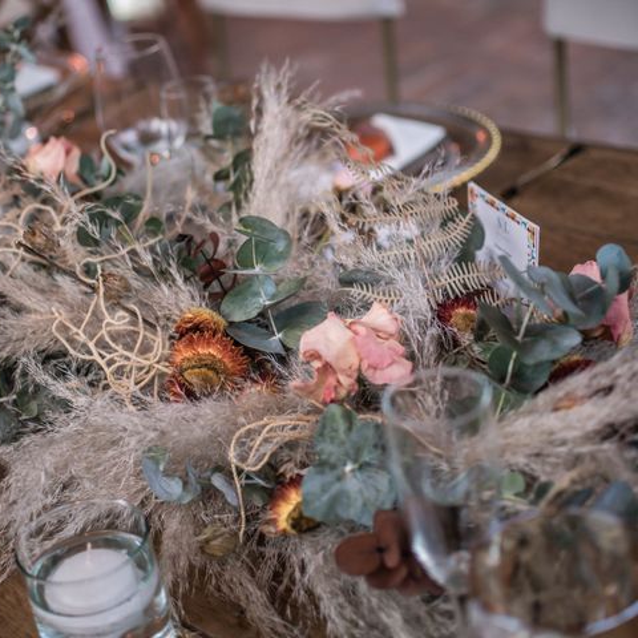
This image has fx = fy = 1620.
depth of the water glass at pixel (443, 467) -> Approximately 112.6 cm.
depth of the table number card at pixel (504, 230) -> Approximately 138.7 cm.
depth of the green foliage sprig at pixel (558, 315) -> Approximately 126.4 cm.
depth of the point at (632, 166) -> Approximately 183.2 cm.
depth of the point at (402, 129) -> Approximately 191.1 cm.
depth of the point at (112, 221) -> Approximately 145.6 cm.
